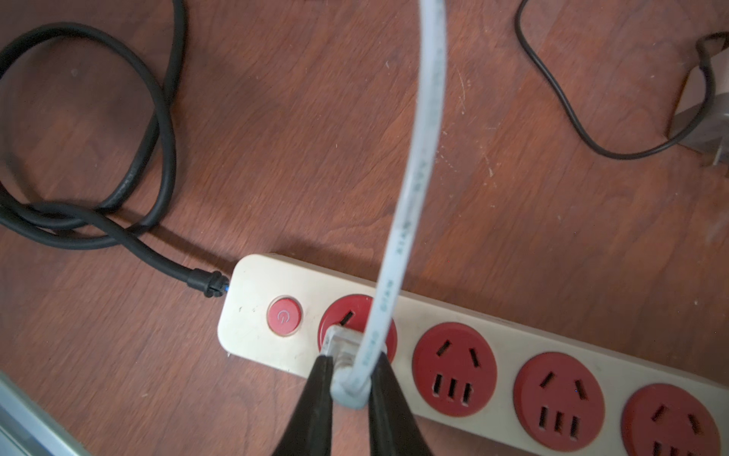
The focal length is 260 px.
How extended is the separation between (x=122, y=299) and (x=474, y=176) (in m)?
0.212

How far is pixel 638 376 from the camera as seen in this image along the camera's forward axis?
11.4 cm

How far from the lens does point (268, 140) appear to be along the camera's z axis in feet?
0.506

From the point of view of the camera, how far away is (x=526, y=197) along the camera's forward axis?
0.145 metres

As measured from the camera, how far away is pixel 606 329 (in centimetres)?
13.6

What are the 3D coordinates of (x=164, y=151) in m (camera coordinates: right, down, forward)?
(-0.107, -0.039, 0.145)

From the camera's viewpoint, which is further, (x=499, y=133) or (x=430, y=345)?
(x=499, y=133)

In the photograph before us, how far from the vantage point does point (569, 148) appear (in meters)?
0.148

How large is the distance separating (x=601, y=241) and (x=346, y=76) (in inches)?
6.75

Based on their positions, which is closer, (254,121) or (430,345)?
(430,345)

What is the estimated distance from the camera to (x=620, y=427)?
0.363 feet

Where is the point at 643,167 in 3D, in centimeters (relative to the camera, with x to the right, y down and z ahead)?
(16.6, -3.0, 14.6)

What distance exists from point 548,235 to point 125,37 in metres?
0.283

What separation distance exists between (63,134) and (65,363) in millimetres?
127

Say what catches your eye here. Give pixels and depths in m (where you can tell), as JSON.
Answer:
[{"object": "small red button", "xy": [283, 316], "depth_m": 0.117}, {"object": "pale flat plug", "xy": [338, 341]}, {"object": "thick black cord", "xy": [158, 118]}]

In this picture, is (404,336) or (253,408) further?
(253,408)

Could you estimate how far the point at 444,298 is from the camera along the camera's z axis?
14.0 centimetres

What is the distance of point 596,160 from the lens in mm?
147
